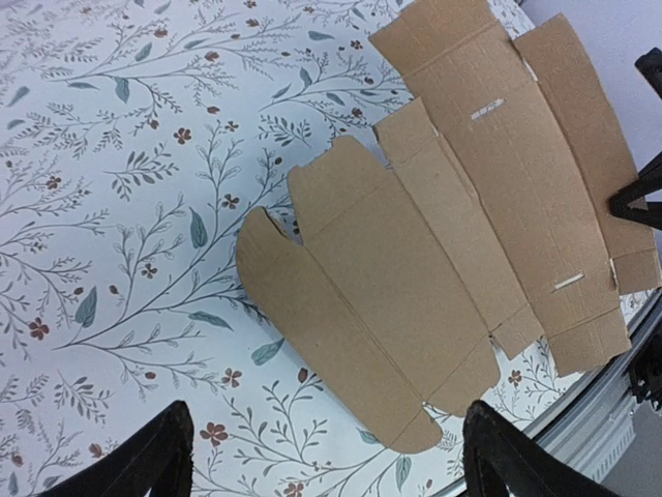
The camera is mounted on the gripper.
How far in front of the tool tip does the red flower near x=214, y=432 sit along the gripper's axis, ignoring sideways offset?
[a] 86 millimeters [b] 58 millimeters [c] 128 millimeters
[a]
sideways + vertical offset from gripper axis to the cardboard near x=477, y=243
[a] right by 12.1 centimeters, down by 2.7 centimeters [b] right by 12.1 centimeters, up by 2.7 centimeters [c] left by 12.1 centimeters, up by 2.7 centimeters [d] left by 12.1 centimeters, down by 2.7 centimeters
[a]
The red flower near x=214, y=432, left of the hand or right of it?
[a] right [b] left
[b]
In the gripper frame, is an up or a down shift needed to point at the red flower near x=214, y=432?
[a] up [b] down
[b]
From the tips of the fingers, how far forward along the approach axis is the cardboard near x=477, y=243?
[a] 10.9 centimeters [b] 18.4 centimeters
[b]
